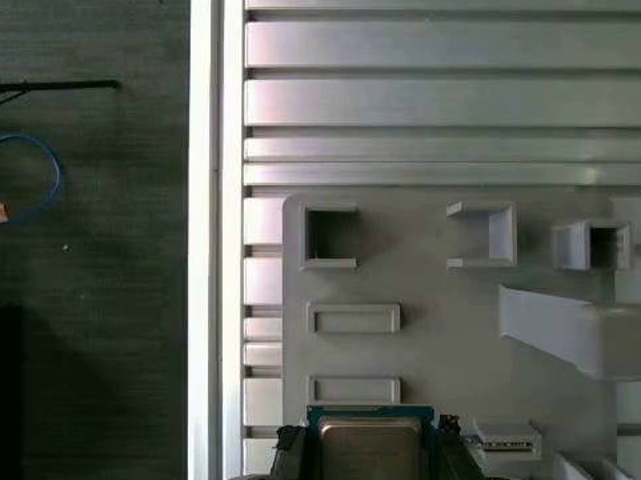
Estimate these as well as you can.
deeper of the grey fixture tray at (447, 355) and the cpu at (369, 475): the grey fixture tray
estimated depth of pixel (231, 288): 353 mm
measured distance the cpu at (369, 475) to the grey fixture tray at (447, 355): 203 mm
Euclidean distance pixel (485, 78) to pixel (231, 288): 222 mm
pixel (605, 388) z-depth: 336 mm
